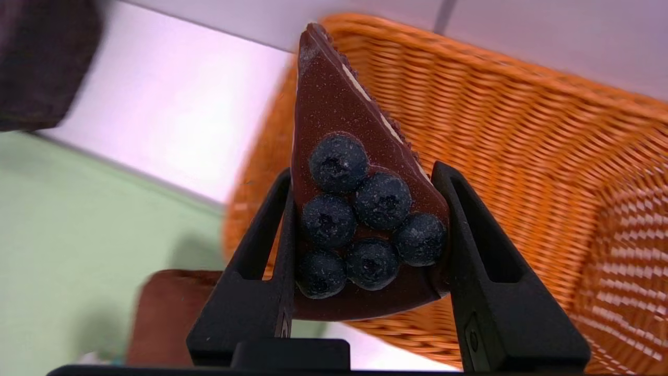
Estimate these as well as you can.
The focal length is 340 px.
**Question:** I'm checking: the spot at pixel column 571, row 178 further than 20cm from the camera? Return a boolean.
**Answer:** true

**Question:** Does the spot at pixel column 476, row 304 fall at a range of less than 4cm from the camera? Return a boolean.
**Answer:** false

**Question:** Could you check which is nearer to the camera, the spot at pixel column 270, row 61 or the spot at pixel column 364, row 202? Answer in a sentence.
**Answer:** In the comparison between the spot at pixel column 270, row 61 and the spot at pixel column 364, row 202, the closer to the camera is the spot at pixel column 364, row 202.

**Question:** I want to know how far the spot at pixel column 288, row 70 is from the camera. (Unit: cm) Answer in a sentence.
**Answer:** From where the picture was taken, the spot at pixel column 288, row 70 is about 23.7cm away.

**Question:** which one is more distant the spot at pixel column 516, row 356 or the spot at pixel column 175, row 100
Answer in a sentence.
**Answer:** Given the spot at pixel column 516, row 356 and the spot at pixel column 175, row 100, the farther one from the lens is the spot at pixel column 175, row 100.

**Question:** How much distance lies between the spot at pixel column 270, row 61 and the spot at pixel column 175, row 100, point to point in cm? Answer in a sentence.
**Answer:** The straight-line distance between the spot at pixel column 270, row 61 and the spot at pixel column 175, row 100 is 10.2cm.

